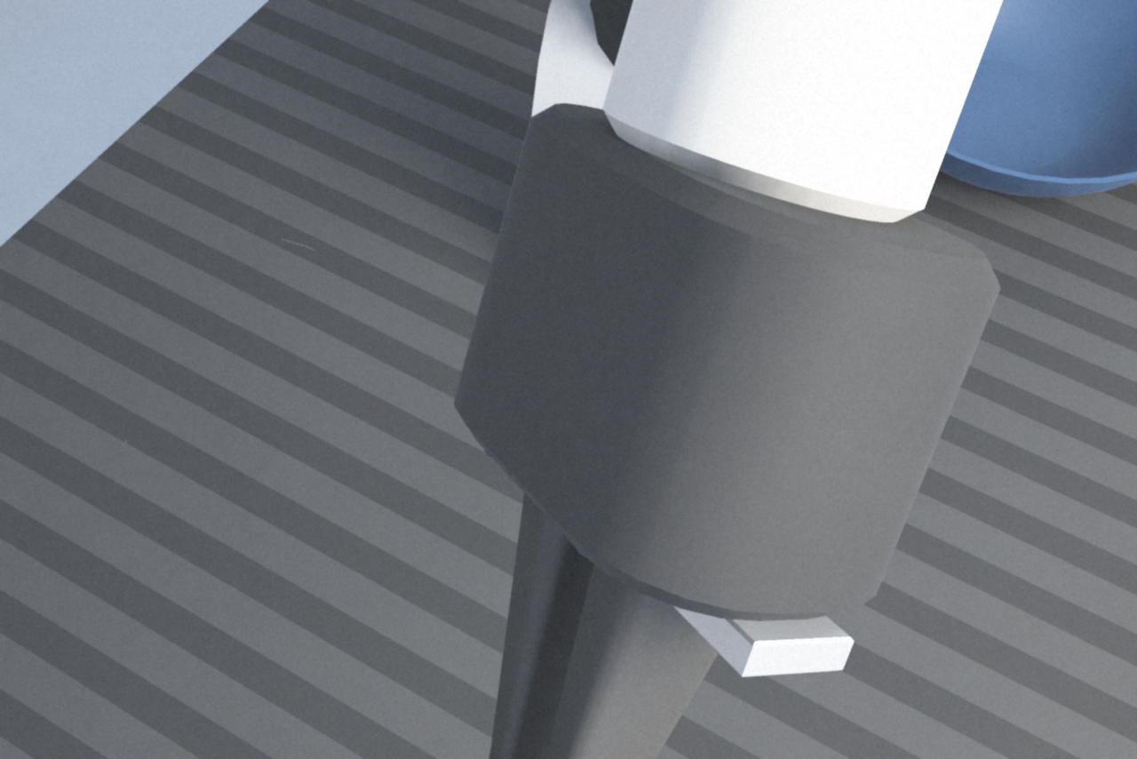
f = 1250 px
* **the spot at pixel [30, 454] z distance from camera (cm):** 51.1
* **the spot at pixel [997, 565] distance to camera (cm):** 49.5
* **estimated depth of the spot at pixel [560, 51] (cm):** 46.5
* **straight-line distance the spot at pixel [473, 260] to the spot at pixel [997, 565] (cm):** 26.2
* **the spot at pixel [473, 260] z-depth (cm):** 57.4
